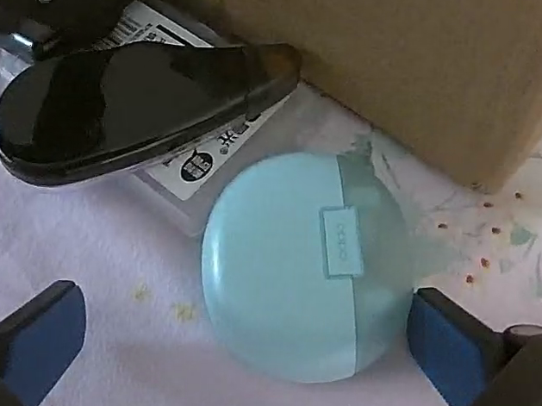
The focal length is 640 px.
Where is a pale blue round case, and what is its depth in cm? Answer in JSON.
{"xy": [305, 242], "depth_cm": 13.0}
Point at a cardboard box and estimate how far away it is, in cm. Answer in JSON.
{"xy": [444, 1], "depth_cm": 13.0}
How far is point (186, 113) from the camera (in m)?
0.166
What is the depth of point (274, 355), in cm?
12.6
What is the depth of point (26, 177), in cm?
15.9
